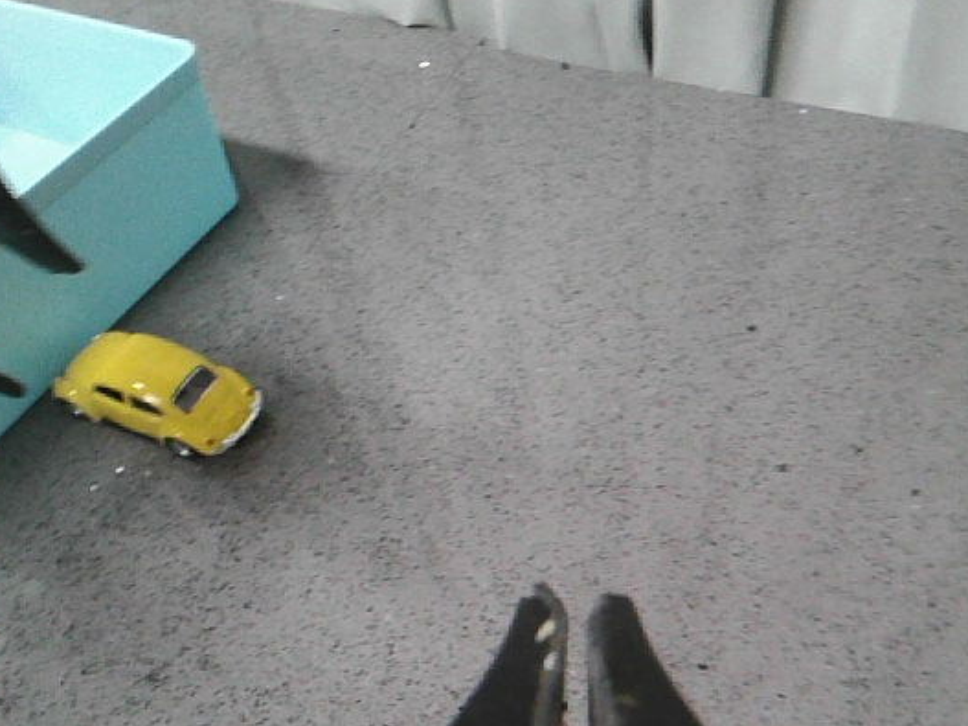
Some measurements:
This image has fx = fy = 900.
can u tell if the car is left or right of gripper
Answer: left
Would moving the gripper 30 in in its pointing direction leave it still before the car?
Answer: No
